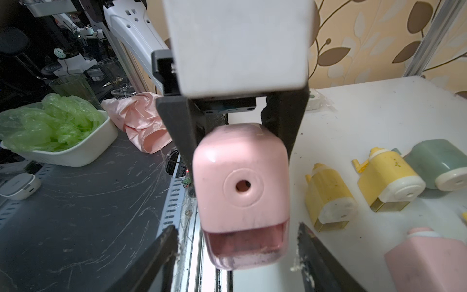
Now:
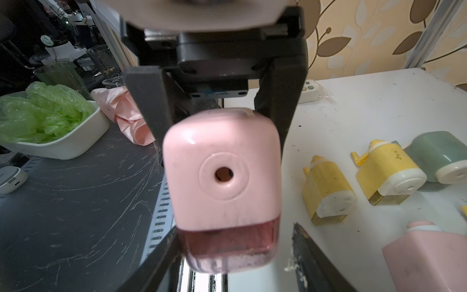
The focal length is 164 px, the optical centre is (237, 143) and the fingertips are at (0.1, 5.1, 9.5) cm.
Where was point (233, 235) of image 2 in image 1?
[248, 236]
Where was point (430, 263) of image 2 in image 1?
[429, 268]
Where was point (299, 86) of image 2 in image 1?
[303, 107]
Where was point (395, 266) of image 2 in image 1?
[396, 272]
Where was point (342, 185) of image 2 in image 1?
[343, 192]
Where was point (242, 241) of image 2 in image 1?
[255, 241]
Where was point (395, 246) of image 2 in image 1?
[396, 252]
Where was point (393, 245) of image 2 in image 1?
[395, 251]
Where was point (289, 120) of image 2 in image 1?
[295, 136]
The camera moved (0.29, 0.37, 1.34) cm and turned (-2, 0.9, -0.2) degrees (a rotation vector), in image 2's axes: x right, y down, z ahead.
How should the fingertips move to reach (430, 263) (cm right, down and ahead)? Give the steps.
Same point in image 1: (429, 268)
Lens distortion: small
Corrected for the turn = (429, 268) rotated by (2, -0.9, 0.2) degrees = (418, 258)
Disparity in x = 418 - 430 = -12 px
Pixels from centre = 418 - 237 = 181 px
Depth = (focal length * move right - pixels from centre * move ahead) / disparity = (164 * 0.29 - 181 * 1.34) / (-12) = (47.56 - 242.54) / (-12) = -194.98 / (-12) = 16.2 cm
Right of the camera ~ 19.1 cm
Down from the camera ~ 11.2 cm
Offset = (right, down, depth) - fingertips = (19.1, 11.2, 16.2) - (0.1, 5.1, 9.5) = (19.0, 6.1, 6.7) cm
Between the fingers? no
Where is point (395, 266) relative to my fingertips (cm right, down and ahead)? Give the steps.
Same point in image 1: (396, 272)
Lens distortion: small
Corrected for the turn = (396, 272) rotated by (2, -0.9, 0.2) degrees = (387, 262)
Disparity in x = 387 - 395 = -8 px, too small to triangulate
Depth by eye ~ 21.2 cm
Right of the camera ~ 20.4 cm
Down from the camera ~ 15.0 cm
Offset = (right, down, depth) - fingertips = (20.4, 15.0, 21.2) - (0.1, 5.1, 9.5) = (20.3, 9.9, 11.7) cm
Between the fingers? no
